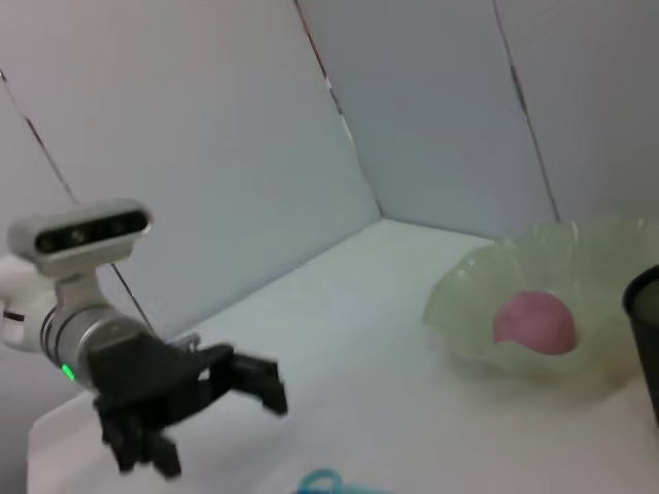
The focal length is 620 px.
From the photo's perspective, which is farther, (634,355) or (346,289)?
(346,289)

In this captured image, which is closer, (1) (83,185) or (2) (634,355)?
(2) (634,355)

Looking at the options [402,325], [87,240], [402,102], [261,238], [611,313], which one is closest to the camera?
[87,240]

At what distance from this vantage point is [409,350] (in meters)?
0.612

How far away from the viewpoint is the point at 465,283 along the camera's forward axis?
1.949 ft

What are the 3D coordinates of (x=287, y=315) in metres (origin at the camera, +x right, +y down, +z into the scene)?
(-0.063, 0.087, 0.808)

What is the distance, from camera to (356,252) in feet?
3.007

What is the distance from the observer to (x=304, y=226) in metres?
0.967

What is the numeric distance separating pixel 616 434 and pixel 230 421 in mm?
362

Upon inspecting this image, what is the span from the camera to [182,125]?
2.831 feet

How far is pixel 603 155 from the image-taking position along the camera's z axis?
1.826ft

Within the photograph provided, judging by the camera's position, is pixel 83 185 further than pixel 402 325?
Yes

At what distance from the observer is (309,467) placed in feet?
1.678

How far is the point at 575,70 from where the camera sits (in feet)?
1.753

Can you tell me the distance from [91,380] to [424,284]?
0.405 meters

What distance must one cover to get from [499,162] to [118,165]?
0.494 metres

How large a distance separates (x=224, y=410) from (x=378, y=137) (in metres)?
0.445

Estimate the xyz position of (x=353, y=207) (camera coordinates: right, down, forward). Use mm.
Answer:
(27, -66, 995)

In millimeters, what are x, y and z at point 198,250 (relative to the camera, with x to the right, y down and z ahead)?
(-201, 3, 906)

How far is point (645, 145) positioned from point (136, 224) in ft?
1.331

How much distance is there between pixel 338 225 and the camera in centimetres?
99.0

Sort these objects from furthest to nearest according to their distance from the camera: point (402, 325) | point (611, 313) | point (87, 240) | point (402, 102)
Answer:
point (402, 102) > point (402, 325) > point (611, 313) > point (87, 240)

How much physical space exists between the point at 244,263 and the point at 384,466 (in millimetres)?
515
